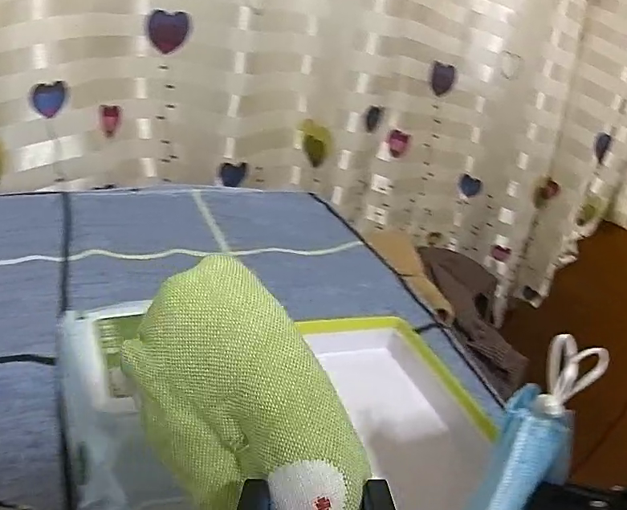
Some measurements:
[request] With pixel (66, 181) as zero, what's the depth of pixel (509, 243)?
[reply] Approximately 41.0cm.
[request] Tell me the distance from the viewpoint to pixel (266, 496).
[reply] Approximately 10.2cm.
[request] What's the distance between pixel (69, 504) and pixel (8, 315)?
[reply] Approximately 19.2cm.
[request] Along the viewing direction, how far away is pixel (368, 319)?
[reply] Approximately 40.8cm.
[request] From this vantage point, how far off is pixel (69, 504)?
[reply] Approximately 22.4cm.
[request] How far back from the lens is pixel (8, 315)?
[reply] Approximately 34.8cm.
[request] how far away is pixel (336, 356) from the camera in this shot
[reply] Approximately 39.3cm.
